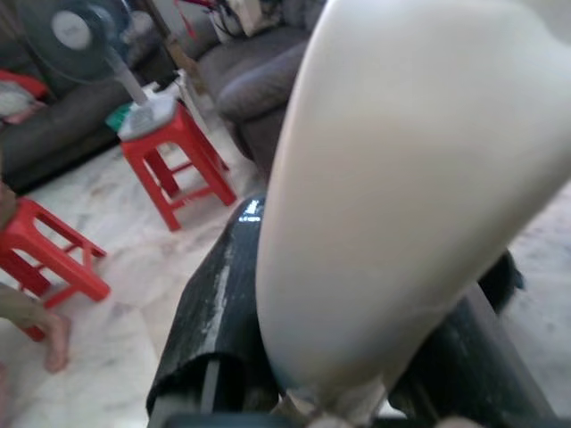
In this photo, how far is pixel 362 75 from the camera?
0.066 metres

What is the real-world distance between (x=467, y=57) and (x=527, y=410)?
0.062 metres

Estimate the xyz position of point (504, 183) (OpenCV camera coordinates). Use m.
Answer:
(0.037, -0.004, 0.060)

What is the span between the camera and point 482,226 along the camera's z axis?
0.207 feet

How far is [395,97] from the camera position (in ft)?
0.208

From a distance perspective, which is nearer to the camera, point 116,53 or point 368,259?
point 368,259

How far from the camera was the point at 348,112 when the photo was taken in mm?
66

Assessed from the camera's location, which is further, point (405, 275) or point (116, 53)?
point (116, 53)

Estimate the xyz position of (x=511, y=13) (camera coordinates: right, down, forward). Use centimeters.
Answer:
(3.7, -3.2, 5.8)

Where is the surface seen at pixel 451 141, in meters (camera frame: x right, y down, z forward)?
(0.028, -0.012, 0.061)

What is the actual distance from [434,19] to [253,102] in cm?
91.6

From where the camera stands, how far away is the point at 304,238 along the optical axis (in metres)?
0.072

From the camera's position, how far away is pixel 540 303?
0.822 meters

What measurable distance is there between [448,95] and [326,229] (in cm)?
3.1

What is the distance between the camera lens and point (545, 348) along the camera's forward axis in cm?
76.6

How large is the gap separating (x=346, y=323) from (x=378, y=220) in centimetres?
2.2

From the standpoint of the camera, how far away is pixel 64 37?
3.427 ft

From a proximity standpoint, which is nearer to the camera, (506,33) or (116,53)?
(506,33)

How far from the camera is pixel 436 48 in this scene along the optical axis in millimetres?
62

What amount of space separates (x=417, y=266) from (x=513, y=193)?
0.020 m

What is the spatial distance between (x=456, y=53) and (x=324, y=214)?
3.6cm
